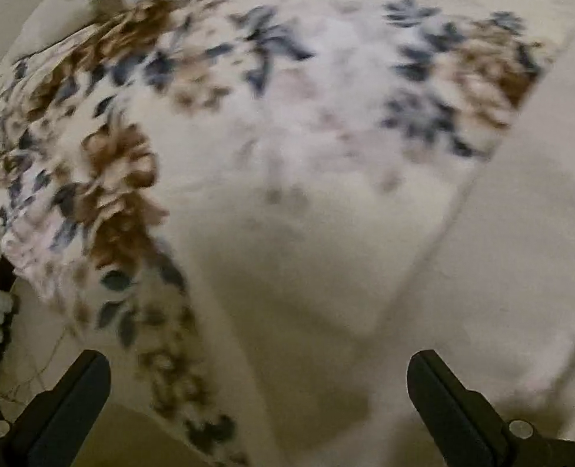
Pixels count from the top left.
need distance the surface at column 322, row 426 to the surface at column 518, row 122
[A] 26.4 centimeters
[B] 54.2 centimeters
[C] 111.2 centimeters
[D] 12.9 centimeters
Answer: A
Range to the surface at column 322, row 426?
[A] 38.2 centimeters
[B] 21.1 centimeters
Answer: B
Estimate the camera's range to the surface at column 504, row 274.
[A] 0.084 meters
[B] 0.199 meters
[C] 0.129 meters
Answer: B
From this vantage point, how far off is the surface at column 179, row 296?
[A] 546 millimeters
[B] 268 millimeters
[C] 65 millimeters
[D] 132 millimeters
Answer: B
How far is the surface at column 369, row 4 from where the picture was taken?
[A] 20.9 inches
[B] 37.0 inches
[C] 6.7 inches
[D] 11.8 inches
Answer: D
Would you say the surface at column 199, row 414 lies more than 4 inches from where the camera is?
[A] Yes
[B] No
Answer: A
